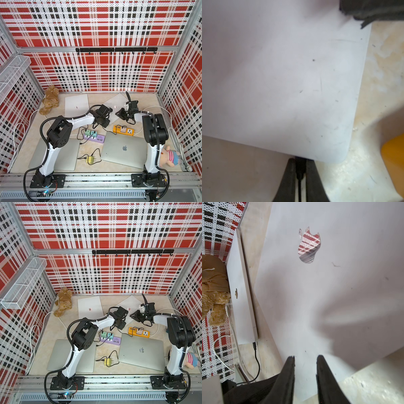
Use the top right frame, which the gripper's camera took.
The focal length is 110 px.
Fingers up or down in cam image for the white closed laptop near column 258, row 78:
up
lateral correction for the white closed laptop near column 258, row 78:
left
